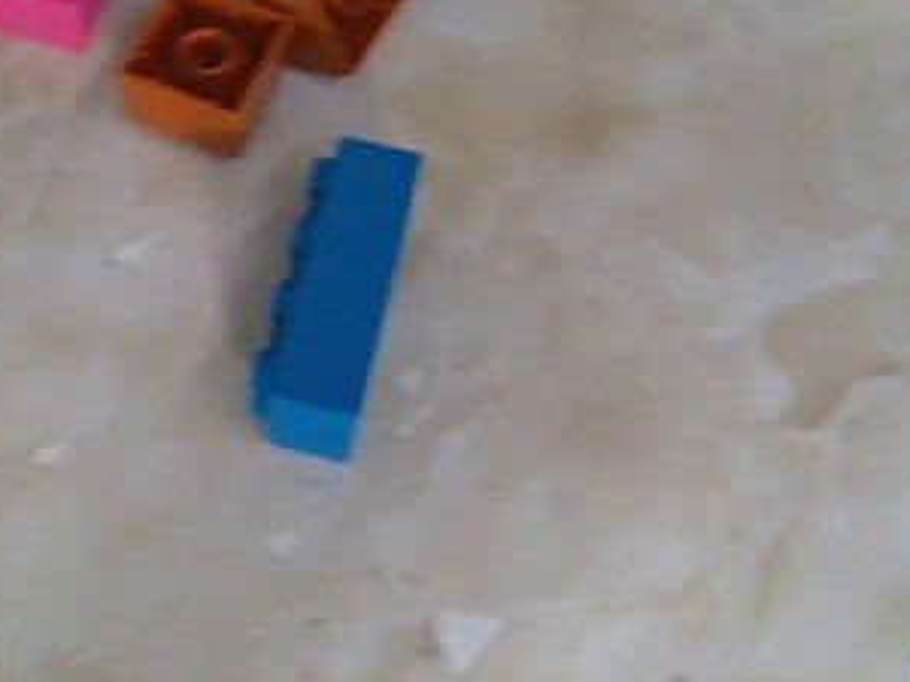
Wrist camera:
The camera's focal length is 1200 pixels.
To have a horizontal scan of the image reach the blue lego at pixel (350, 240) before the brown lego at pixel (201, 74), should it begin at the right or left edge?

Right

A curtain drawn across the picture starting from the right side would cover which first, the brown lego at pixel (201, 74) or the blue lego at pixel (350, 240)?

The blue lego

